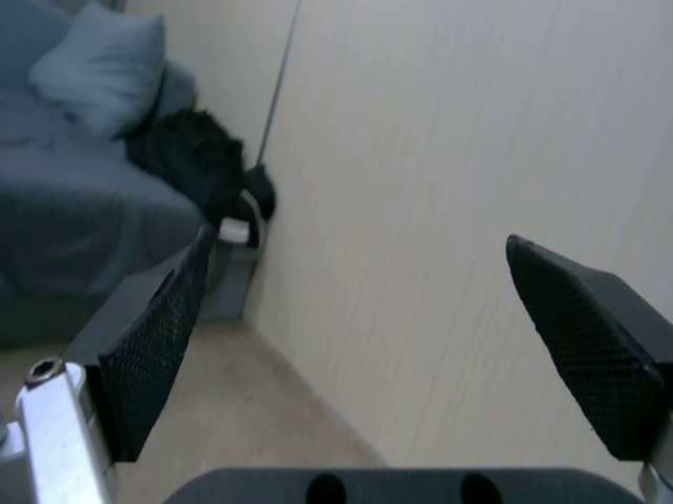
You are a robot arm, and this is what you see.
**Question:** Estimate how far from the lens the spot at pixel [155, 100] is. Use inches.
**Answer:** It's 50.1 in away.

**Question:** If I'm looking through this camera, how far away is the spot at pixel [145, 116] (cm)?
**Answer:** It's roughly 125.1 cm from the lens.

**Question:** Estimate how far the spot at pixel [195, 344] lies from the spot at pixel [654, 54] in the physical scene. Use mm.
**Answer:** Roughly 1114 mm in a straight line.

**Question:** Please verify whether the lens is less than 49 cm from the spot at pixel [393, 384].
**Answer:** No.

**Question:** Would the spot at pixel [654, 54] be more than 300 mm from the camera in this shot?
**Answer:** Yes.

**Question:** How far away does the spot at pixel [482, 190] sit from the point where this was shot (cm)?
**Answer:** The spot at pixel [482, 190] sits about 74.9 cm away.

